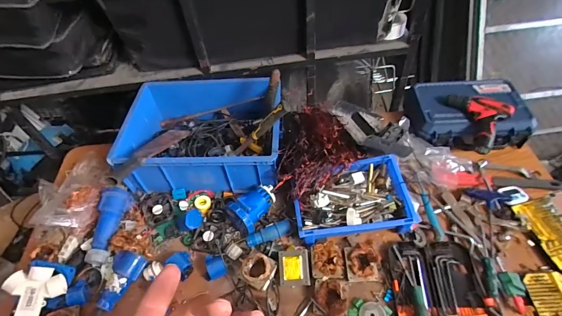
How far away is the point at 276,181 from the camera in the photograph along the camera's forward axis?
0.938 metres

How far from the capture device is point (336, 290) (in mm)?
777

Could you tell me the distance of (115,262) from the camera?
2.773 feet

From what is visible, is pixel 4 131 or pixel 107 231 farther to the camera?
pixel 4 131

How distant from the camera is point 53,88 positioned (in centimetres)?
109.1

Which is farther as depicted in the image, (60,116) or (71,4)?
(60,116)

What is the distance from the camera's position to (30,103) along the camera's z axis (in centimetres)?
176.0

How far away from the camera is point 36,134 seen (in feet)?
4.276

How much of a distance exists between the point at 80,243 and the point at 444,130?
1148mm

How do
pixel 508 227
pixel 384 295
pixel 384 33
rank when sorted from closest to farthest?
1. pixel 384 295
2. pixel 508 227
3. pixel 384 33

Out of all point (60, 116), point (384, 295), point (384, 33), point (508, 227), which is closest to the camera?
point (384, 295)

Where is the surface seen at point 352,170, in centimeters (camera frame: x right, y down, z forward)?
(21.1, 3.8, 94.5)

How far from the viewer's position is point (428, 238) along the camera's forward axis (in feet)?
2.917

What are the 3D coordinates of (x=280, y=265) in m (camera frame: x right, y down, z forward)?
(-0.001, 0.275, 0.820)

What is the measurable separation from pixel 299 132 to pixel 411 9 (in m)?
0.628

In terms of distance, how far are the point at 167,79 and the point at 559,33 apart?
2.045 m

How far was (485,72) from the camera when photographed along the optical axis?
177.0cm

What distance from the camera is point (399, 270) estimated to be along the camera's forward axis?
843 millimetres

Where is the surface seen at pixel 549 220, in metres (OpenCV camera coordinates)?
(0.778, 0.182, 0.925)

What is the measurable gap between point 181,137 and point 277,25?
1.609 ft

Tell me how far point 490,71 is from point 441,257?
1.384m

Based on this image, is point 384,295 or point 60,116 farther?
point 60,116

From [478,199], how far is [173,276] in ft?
3.235
